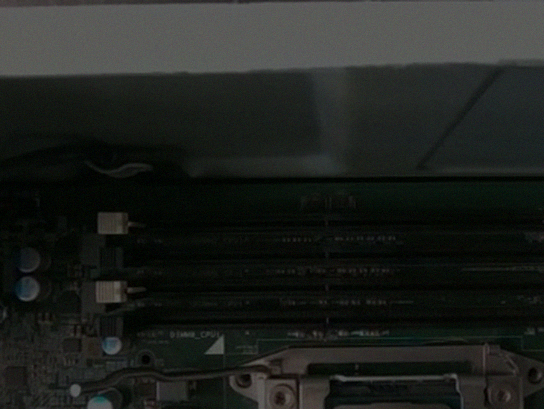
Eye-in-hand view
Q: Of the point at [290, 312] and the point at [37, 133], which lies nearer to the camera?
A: point at [37, 133]
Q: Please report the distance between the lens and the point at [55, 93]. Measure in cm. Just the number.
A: 12.6
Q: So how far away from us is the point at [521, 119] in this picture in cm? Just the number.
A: 11.5
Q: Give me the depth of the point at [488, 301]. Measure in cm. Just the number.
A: 18.3
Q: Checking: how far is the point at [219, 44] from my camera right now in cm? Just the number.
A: 4.8
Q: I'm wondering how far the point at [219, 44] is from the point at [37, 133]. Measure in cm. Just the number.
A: 12.1
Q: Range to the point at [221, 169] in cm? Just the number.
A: 19.8
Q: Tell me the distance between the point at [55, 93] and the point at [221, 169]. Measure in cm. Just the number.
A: 7.8
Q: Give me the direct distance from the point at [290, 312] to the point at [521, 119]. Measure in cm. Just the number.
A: 10.2
